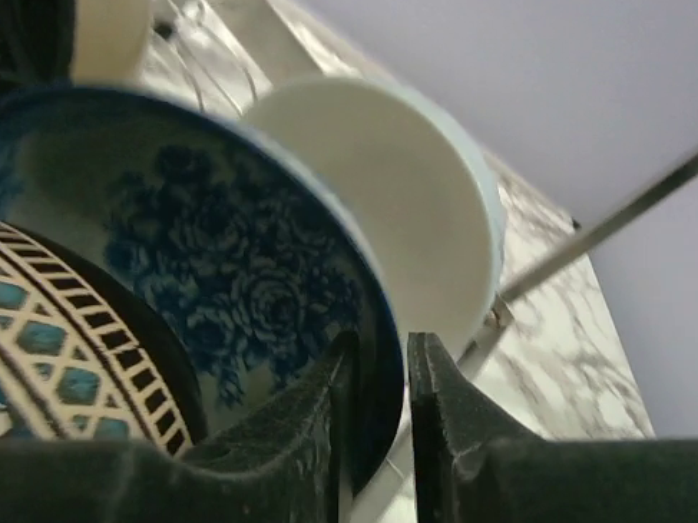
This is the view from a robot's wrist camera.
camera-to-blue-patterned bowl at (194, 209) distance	13 cm
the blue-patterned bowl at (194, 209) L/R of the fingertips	left
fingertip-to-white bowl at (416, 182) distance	7 cm
